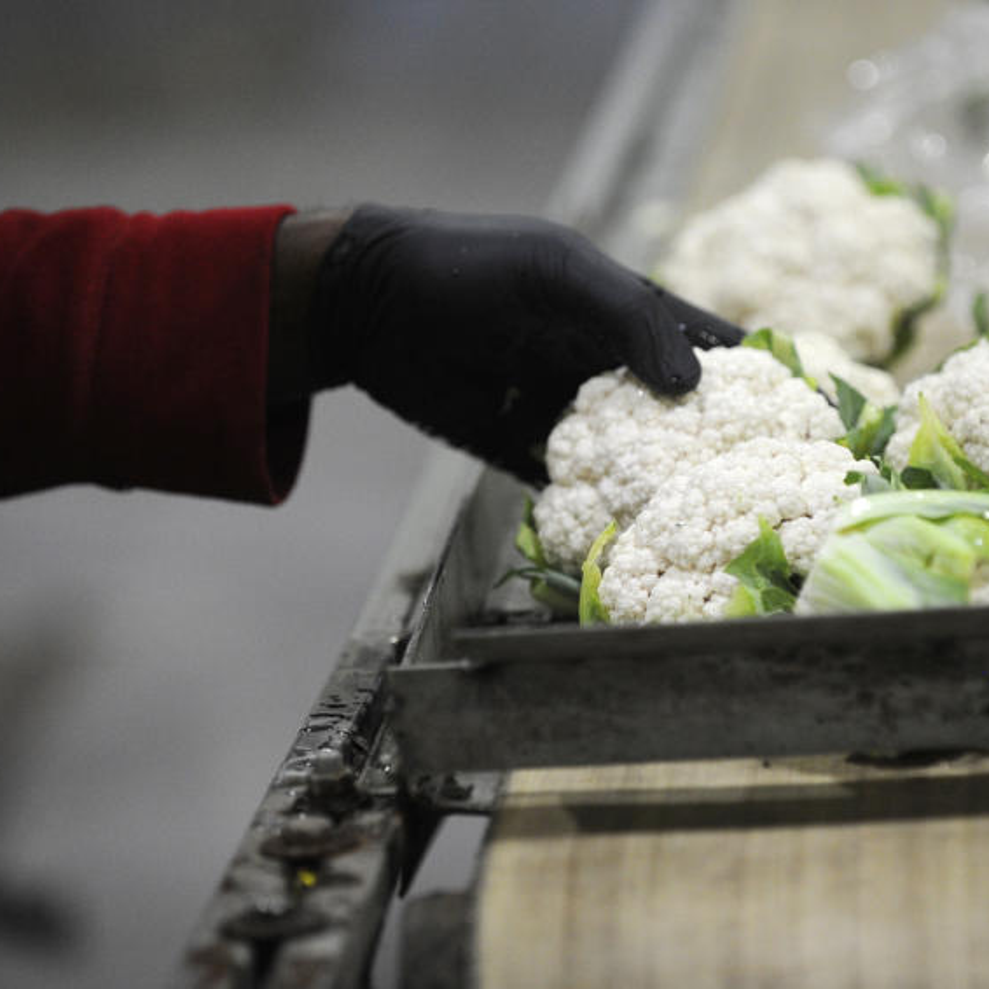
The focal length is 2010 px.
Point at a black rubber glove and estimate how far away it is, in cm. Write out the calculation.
Position in the image: (491, 325)
Edge pixels: (313, 304), (740, 339)
Span in the image = sqrt((740 - 313)^2 + (339 - 304)^2) = 428 px
Actual span: about 19.1 cm
Depth = focal length * actual span / span in the image = 2010 * 19.1 / 428 = 89.7 cm
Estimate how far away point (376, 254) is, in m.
0.903
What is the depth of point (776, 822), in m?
0.731
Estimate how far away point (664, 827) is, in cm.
73.4
